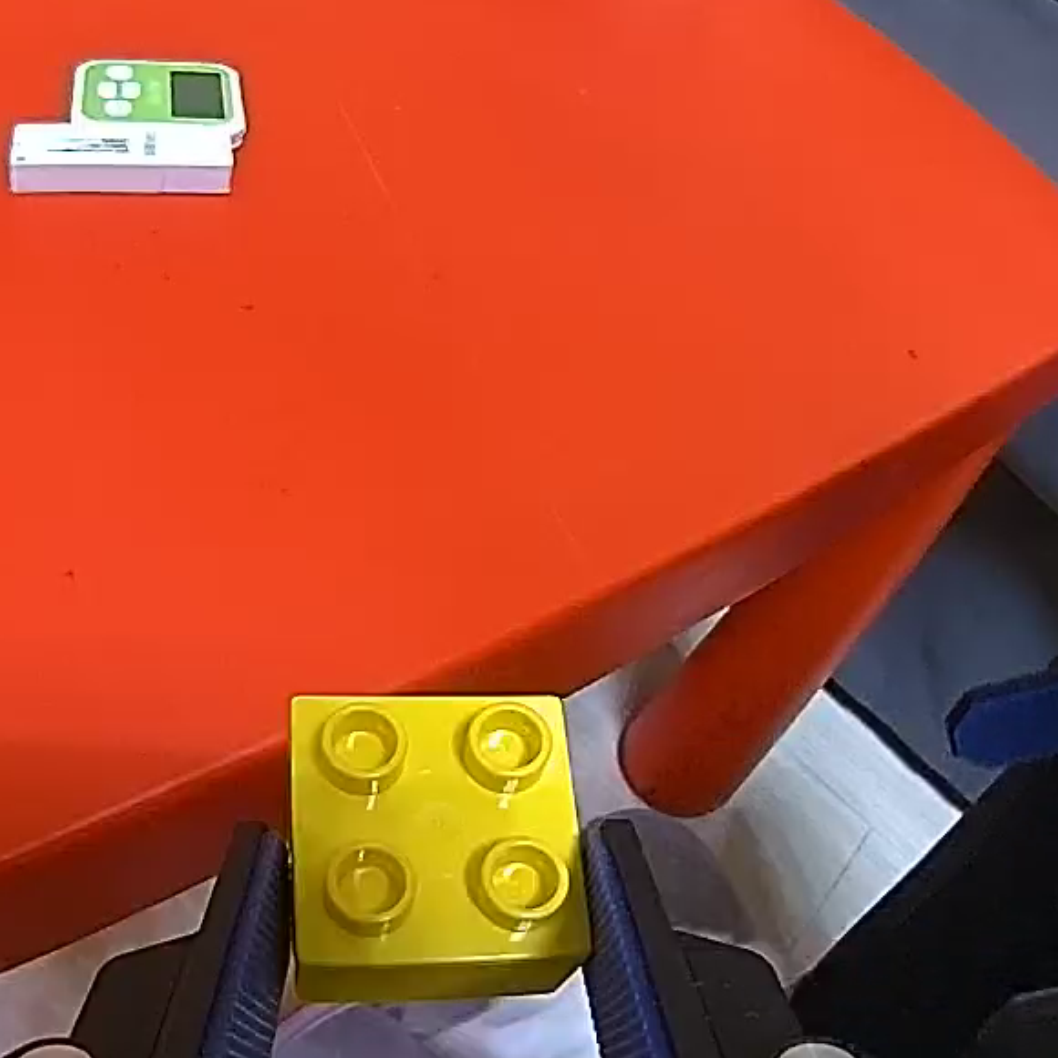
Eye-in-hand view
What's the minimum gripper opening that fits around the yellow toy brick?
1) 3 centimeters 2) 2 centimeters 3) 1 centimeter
1) 3 centimeters

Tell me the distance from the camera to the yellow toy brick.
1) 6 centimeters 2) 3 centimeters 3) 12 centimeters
3) 12 centimeters

